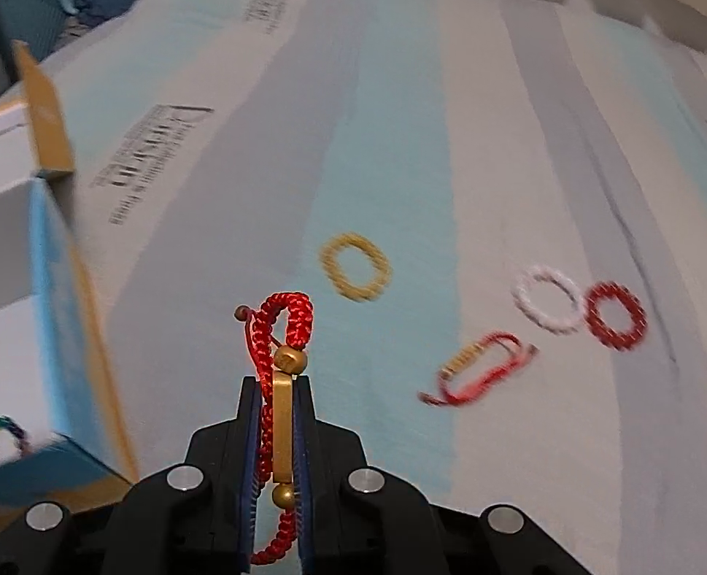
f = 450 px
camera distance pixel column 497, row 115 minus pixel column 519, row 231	15.4 centimetres
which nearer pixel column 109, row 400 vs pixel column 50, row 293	Pixel column 50, row 293
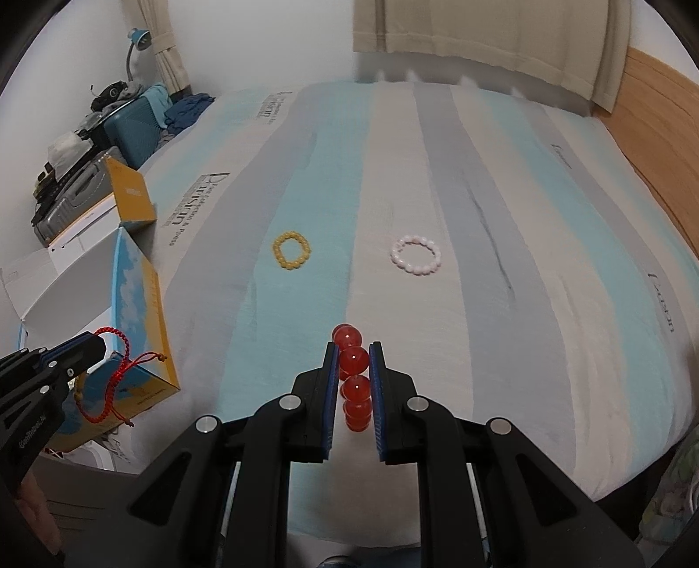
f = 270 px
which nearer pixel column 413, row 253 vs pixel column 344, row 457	Pixel column 344, row 457
